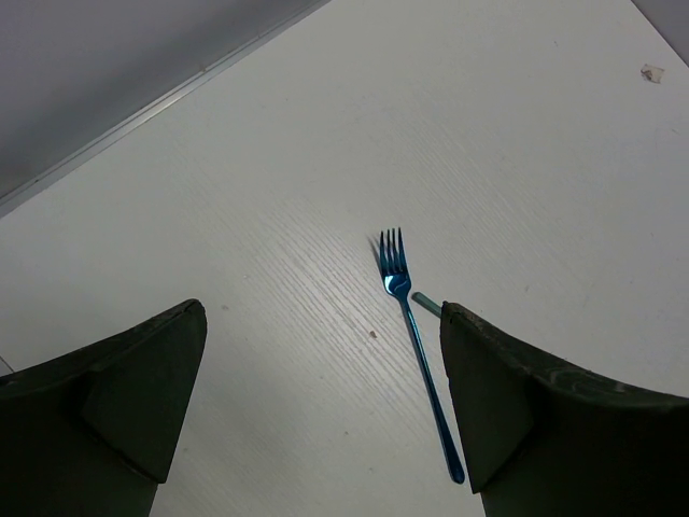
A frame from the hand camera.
How far am I from the fork seen at (391, 255), measured at the fingertips in cm? A rough figure will do. Answer in JSON.
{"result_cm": 22}
